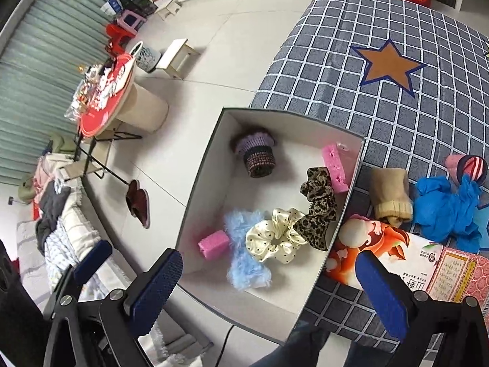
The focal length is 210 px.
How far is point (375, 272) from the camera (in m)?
0.08
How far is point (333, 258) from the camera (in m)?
0.24
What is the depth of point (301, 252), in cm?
31.8
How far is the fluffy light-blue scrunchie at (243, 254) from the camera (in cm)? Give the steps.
True size ≈ 12.3 cm
Opposite edges: (242, 210), (250, 288)
Apparent size = √((250 − 242)² + (288 − 210)²) = 78 px
Distance = focal length × true size / apparent size = 210 × 12.3 / 78 = 33.1 cm
